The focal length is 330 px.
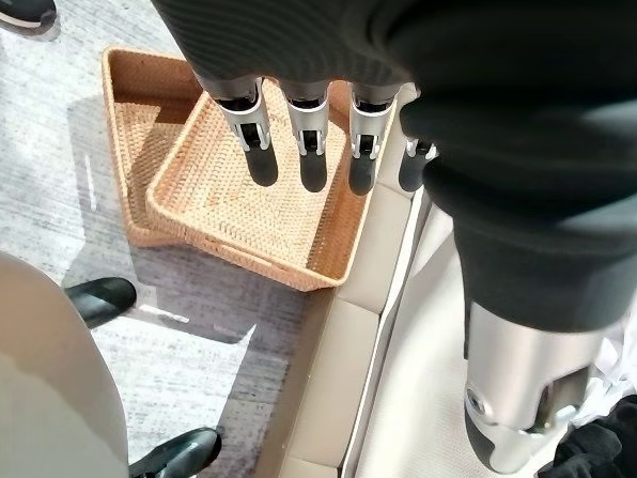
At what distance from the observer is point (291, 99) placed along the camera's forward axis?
0.456ft

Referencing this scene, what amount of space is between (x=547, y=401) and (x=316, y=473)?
43.6cm

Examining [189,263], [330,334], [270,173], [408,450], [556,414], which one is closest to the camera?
[556,414]

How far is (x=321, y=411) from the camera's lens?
426 mm

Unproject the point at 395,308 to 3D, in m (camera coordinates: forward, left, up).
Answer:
(0.479, -0.115, -0.103)

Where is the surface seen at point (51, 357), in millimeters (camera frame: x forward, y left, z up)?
(216, 171, -77)

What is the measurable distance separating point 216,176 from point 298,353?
0.302m

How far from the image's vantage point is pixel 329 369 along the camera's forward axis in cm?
44.3

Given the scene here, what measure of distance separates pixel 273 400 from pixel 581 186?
66.4cm

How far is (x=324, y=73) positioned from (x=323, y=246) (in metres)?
0.472

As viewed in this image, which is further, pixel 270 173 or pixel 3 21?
pixel 3 21

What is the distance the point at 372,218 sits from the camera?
52.2cm

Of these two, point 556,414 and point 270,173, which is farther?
point 270,173

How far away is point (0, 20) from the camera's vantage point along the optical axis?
0.538 meters

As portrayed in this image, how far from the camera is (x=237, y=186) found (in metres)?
0.534

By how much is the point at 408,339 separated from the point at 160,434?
0.428 m

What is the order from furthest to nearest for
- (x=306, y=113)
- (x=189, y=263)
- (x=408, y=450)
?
1. (x=189, y=263)
2. (x=408, y=450)
3. (x=306, y=113)

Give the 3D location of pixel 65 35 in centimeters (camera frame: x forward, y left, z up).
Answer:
(57.7, 41.4, 33.3)

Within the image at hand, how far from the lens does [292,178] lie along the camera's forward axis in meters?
0.579

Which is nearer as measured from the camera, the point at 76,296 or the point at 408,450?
the point at 408,450

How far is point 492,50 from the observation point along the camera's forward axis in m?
0.043

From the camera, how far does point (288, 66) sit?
3.34 inches

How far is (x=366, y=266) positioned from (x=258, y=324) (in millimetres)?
259
